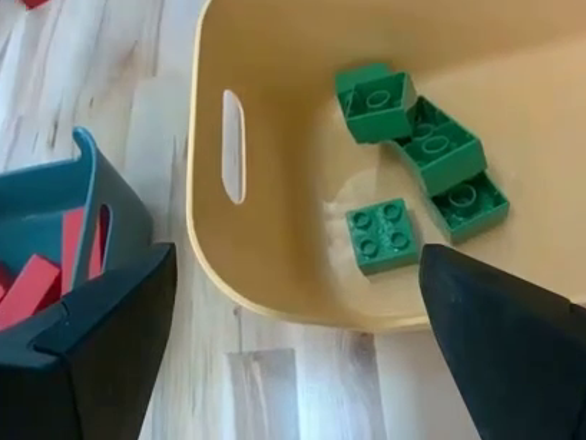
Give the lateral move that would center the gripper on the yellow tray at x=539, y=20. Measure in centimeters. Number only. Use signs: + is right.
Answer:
+15
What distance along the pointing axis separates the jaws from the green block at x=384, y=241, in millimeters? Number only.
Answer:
126
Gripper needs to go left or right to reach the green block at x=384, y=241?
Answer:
right
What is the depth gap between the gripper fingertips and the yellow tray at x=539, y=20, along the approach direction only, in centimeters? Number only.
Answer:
19
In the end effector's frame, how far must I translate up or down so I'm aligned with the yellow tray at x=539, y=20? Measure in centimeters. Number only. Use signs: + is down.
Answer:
-6
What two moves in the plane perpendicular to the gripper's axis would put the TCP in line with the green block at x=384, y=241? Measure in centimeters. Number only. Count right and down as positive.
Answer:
[+6, +6]
